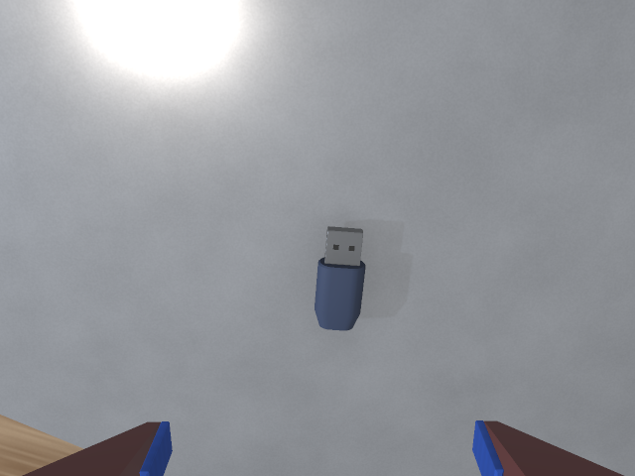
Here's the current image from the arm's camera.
- Work out how much the end effector should move sideways and vertically to point at the spot at pixel column 212, row 118.
1: right: 1 inch / down: 2 inches
2: left: 1 inch / up: 2 inches
3: right: 1 inch / up: 2 inches
4: left: 1 inch / down: 2 inches
- 2
- What's the left-right, up-down, front-back correction to get the jaws on the plug? No need to be exact.
- Right: 0 inches / up: 0 inches / forward: 3 inches
- Tell me which way, left or right, the TCP should go for the spot at pixel column 86, row 98.
1: left
2: right
- 1
- quick check: the spot at pixel column 428, row 280 left or right of the tool tip
1: left
2: right
- 2
- From the tips of the fingers, how far forward along the approach axis is the spot at pixel column 86, row 98?
1: 14 inches
2: 7 inches
3: 3 inches
4: 30 inches
- 3
- 2 inches forward along the gripper axis — would that still leave it short of the spot at pixel column 212, row 118?
1: Yes
2: No
- 1
- Question for the scene: gripper goes 5 inches ahead in its facing direction — is the spot at pixel column 428, row 280 still beyond it?
1: No
2: Yes
- 1
